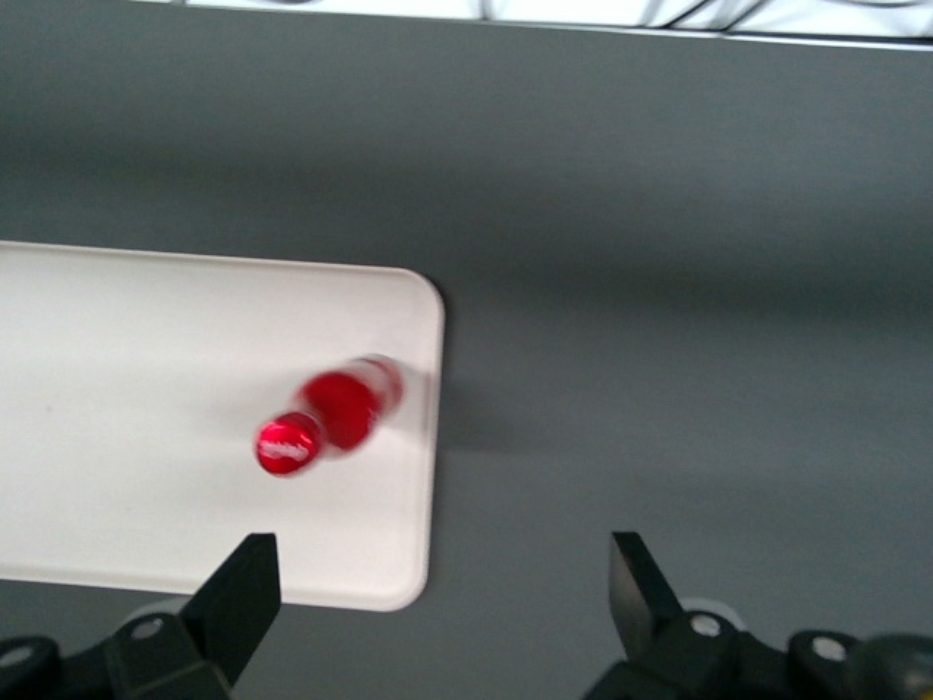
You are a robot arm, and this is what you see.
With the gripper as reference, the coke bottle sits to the left.
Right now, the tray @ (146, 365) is 38 cm from the gripper tips.
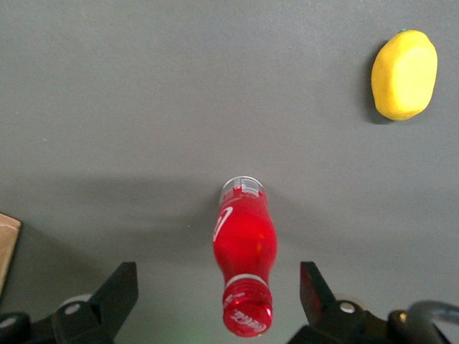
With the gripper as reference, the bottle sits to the right.
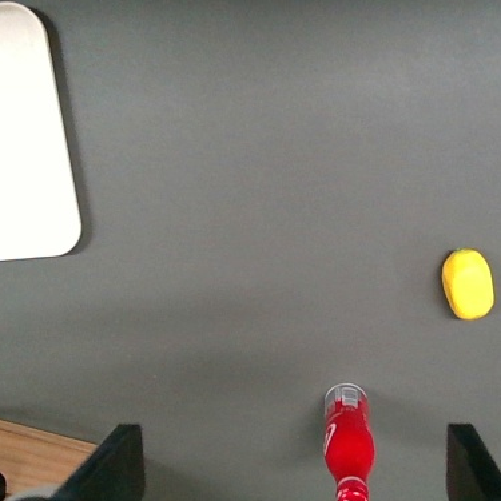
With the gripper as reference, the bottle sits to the right.
